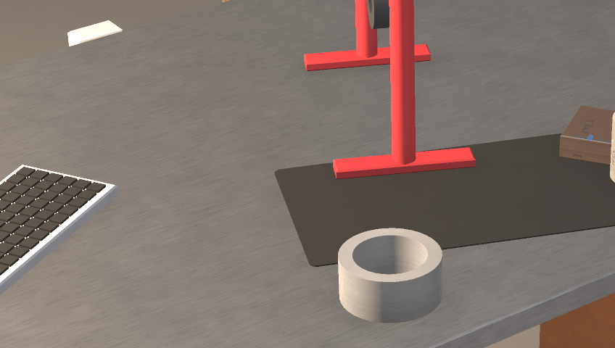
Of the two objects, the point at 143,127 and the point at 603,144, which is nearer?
the point at 603,144

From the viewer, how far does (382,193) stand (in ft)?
6.744

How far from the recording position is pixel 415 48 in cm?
236.4

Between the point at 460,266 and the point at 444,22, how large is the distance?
626 mm

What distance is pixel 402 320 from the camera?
182.7 centimetres

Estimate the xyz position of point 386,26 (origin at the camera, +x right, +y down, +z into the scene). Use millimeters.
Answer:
(91, -170, 2120)

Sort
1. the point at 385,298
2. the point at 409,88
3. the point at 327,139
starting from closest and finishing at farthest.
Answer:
the point at 385,298 → the point at 409,88 → the point at 327,139

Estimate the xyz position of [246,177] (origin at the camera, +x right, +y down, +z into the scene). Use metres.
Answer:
(-0.070, 0.004, 2.106)

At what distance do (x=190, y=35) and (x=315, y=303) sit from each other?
692 mm

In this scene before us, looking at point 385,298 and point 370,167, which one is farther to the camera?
point 370,167

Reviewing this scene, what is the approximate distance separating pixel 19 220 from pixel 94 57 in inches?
17.93

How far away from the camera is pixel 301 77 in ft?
7.653

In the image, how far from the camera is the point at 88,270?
193.9 cm

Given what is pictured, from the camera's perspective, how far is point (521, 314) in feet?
6.045

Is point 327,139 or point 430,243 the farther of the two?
point 327,139

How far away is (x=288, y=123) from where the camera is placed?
87.41 inches

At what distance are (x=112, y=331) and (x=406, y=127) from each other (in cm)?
43.8

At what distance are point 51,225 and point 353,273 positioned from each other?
14.45 inches

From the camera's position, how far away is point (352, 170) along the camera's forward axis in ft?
6.839

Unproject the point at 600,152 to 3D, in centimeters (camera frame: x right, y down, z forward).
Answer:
(33.2, -2.4, 209.1)

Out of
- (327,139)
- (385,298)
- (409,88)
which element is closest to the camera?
(385,298)

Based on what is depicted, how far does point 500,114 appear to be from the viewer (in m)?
2.219

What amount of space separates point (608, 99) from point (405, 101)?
32.0 cm
